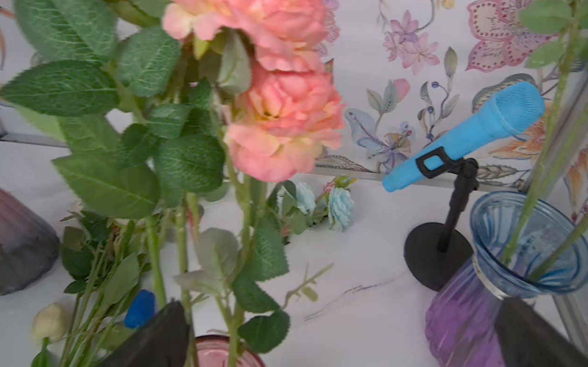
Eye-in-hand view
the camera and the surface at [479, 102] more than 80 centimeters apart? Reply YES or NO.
NO
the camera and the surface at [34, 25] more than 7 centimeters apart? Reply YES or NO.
YES
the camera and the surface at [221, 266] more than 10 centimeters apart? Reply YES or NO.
YES
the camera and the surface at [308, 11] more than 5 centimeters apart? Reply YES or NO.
YES
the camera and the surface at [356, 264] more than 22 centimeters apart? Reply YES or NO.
YES
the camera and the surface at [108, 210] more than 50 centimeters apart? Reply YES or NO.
NO
